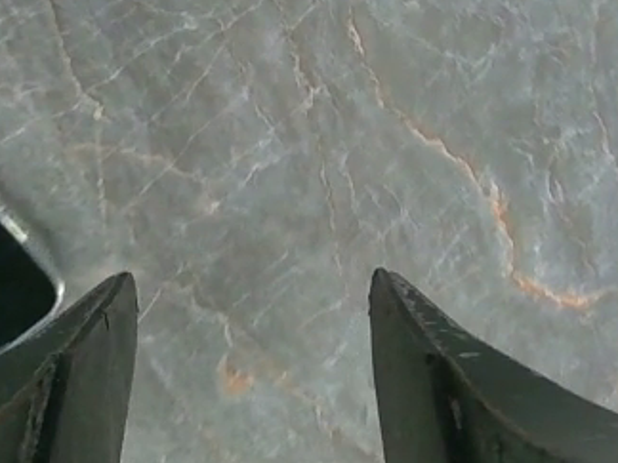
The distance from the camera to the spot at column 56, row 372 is 9.5 cm.
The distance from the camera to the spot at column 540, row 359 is 42.2 cm.
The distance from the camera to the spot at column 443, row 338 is 11.0 cm.
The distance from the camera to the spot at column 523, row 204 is 37.1 cm.
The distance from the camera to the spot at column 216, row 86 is 26.9 cm.
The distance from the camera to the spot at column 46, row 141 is 24.5 cm.
